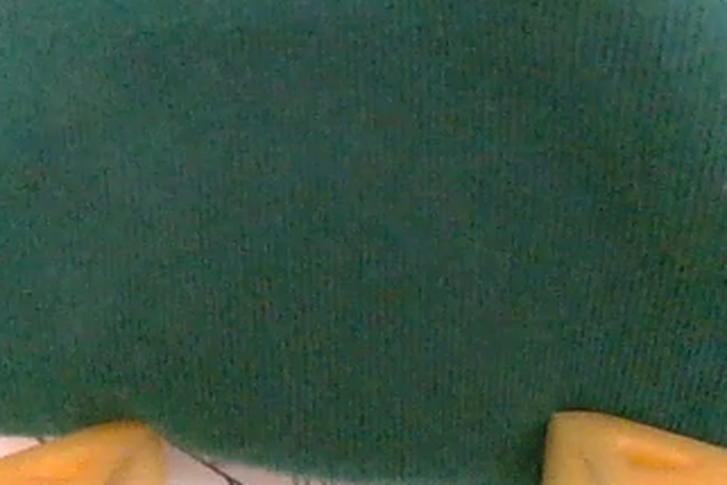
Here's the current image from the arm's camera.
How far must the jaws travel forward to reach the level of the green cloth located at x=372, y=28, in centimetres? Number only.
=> 0.8
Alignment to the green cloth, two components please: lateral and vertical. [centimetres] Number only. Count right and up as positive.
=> 0.1, 4.5
